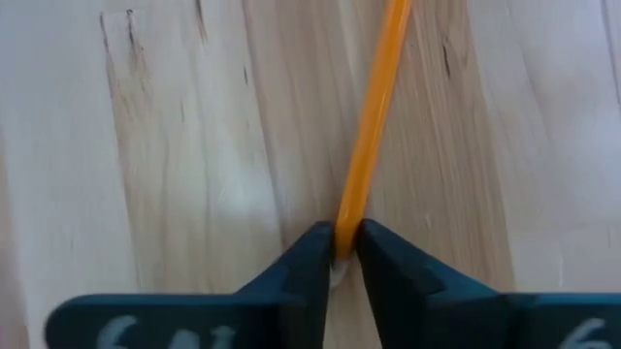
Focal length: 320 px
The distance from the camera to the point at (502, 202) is 0.086 m.
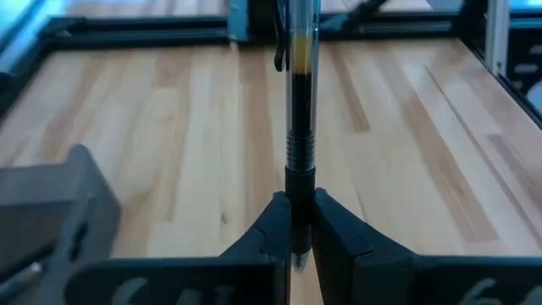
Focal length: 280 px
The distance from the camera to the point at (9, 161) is 0.323 m.
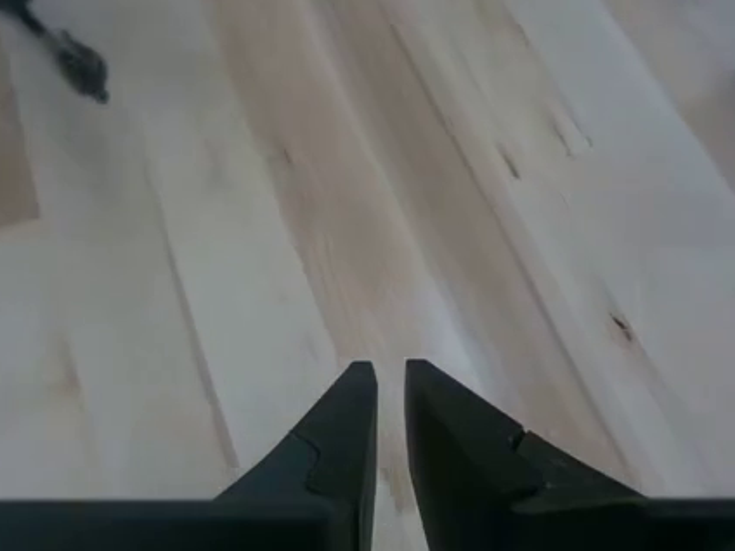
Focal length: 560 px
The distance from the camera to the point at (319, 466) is 0.064 m.
